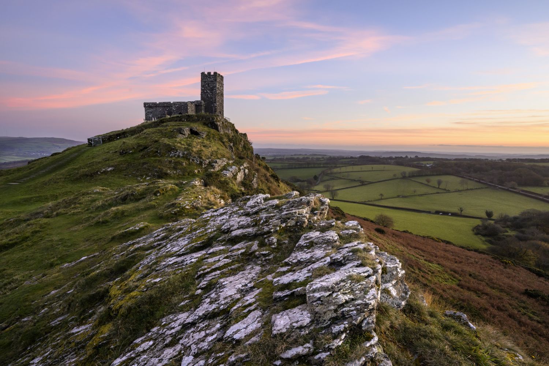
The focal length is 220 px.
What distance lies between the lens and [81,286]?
9906 millimetres

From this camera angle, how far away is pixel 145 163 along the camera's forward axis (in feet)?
94.4

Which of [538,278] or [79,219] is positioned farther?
[538,278]

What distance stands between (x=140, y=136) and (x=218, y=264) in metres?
35.0

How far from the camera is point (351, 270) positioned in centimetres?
576

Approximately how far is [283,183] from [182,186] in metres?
29.3

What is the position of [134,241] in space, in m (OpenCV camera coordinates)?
(-7.99, 3.34, 12.70)

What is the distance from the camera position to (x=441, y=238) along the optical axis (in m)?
51.9

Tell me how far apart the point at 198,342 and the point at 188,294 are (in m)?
2.03

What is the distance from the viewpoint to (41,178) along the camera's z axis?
32125mm

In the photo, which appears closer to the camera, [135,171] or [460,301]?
[460,301]

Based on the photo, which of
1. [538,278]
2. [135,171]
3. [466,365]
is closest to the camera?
[466,365]

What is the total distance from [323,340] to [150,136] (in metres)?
37.7

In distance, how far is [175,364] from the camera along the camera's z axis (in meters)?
4.92

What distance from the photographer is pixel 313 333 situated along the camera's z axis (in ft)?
14.4

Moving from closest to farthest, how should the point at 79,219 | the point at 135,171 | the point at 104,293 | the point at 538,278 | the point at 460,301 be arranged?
the point at 104,293, the point at 79,219, the point at 460,301, the point at 135,171, the point at 538,278

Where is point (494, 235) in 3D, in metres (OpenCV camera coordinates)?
(53.34, 12.83, 53.84)

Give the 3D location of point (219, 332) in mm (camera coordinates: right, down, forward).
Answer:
(-1317, 3566, 5305)

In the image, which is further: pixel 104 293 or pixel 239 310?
pixel 104 293

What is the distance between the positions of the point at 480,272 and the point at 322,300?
40.6m

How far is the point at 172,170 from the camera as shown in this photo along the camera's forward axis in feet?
91.2

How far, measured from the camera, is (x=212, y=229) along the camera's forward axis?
37.1ft

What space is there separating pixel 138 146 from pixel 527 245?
76120 millimetres
